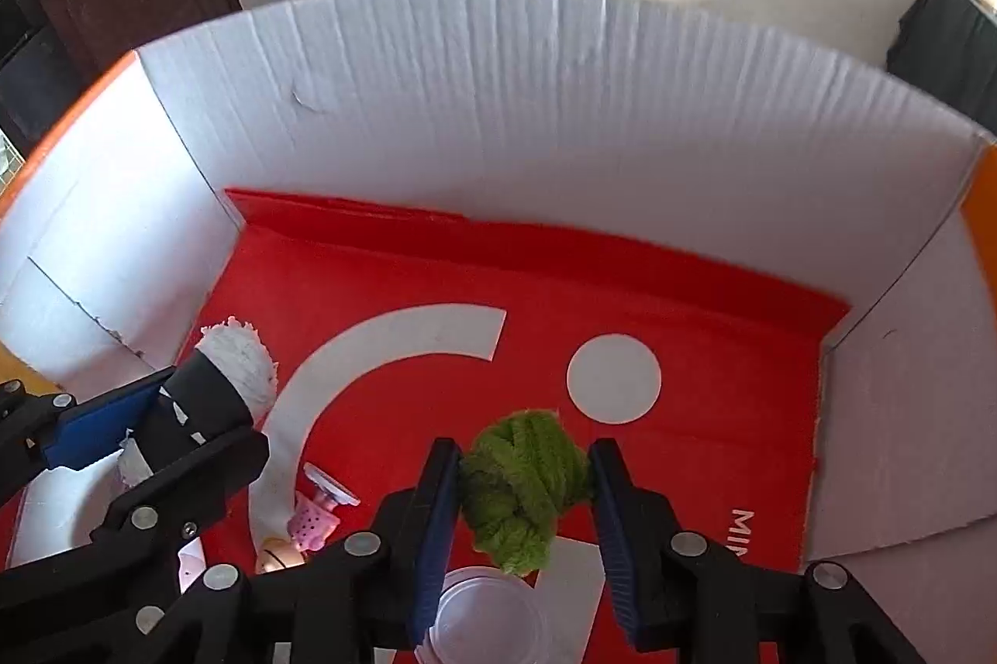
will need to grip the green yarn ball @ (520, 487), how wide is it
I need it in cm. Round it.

roughly 3 centimeters

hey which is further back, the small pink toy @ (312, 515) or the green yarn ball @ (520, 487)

the small pink toy

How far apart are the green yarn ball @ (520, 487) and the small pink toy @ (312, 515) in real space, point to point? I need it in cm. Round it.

roughly 7 centimeters

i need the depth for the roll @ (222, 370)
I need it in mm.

roughly 119 millimeters

